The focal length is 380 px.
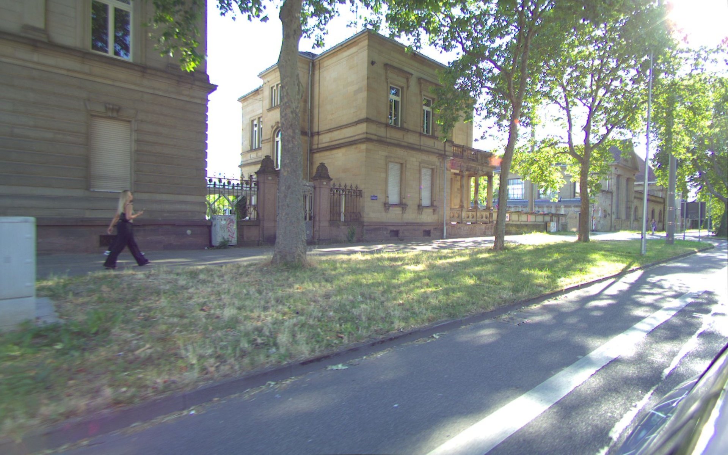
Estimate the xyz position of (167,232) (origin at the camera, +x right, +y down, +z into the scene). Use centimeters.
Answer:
(-615, 28, 1206)

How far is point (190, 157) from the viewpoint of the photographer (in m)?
12.5

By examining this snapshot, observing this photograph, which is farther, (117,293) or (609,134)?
(609,134)

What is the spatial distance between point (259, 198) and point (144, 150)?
414cm

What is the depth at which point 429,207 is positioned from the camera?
2089 centimetres

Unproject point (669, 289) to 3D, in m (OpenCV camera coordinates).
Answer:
(7.22, 1.48, 8.76)

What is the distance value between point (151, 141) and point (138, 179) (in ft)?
3.91

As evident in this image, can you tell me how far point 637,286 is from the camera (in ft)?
29.6

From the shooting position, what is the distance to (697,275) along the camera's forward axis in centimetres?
1083

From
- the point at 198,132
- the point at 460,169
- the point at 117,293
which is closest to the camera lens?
the point at 117,293

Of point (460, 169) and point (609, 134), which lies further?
point (609, 134)

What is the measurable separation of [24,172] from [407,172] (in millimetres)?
14992

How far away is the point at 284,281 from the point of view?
701 cm

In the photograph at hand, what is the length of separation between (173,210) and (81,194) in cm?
243

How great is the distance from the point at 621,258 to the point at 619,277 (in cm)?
383

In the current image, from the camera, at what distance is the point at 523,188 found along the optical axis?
52694mm

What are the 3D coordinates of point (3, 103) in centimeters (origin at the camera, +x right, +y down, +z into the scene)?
(-898, -290, 951)

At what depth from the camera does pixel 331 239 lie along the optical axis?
16.4 meters

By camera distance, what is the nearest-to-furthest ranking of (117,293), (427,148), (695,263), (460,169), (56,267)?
1. (117,293)
2. (56,267)
3. (695,263)
4. (427,148)
5. (460,169)

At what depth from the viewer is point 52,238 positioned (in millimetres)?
10169

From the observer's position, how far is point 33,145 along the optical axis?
32.5 ft

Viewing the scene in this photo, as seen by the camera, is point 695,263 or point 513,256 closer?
point 513,256

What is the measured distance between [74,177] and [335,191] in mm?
11180
